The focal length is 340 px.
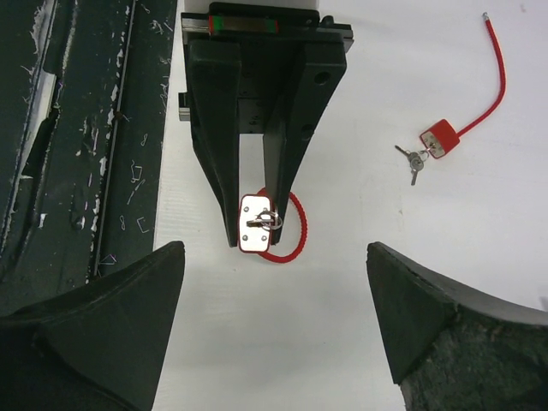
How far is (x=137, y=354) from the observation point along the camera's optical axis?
0.10 m

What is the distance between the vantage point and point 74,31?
0.30m

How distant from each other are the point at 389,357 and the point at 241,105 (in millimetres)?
146

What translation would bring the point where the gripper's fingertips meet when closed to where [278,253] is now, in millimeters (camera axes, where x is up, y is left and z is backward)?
(-21, -2, -148)

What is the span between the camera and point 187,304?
10.48 inches

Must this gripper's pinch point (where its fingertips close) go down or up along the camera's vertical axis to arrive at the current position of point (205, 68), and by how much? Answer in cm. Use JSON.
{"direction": "up", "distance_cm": 7.6}

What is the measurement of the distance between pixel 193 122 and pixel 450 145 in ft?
0.95

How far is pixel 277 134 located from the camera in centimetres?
18.7

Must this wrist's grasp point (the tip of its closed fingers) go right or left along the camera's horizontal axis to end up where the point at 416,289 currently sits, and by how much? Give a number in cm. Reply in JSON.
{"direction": "right", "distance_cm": 4.1}

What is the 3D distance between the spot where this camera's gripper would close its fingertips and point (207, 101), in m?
0.07

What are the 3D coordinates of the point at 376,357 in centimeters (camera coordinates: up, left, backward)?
(-13.2, -8.8, -29.6)

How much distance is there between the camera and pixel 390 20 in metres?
0.42

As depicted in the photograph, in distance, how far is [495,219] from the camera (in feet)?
1.23

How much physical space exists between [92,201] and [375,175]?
26.4 cm

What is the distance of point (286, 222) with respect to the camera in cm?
30.8

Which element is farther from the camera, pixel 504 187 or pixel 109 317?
pixel 504 187

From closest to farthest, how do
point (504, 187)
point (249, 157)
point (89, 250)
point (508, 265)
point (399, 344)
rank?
point (399, 344)
point (89, 250)
point (249, 157)
point (508, 265)
point (504, 187)

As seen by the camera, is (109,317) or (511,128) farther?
(511,128)

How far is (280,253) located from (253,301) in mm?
48

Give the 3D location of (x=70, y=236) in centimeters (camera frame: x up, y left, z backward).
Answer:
(-2.1, 15.8, -25.5)

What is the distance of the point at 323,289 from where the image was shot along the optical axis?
0.30 metres

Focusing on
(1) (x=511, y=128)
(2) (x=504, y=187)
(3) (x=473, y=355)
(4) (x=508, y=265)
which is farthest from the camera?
(1) (x=511, y=128)

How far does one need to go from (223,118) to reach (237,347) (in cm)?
18.7

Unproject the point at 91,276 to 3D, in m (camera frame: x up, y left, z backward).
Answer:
(-0.051, 0.143, -0.256)

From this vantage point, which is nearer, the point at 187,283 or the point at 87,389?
the point at 87,389

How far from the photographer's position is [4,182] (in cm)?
25.0

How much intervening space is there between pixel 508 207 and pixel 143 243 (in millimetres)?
397
